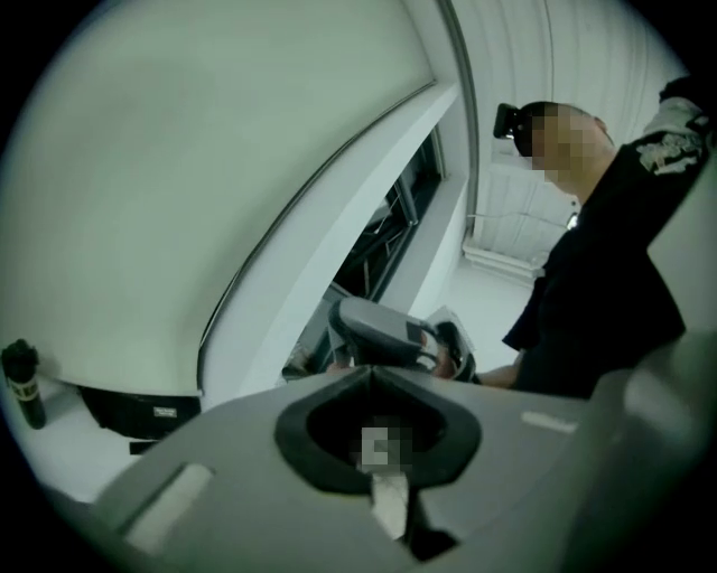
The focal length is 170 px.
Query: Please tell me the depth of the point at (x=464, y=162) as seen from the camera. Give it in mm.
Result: 1111 millimetres
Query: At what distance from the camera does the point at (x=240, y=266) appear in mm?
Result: 395 millimetres
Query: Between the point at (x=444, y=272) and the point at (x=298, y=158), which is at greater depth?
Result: The point at (x=444, y=272)
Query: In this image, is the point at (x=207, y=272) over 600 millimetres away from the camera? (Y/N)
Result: N
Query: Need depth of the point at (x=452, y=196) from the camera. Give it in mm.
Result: 1205 millimetres
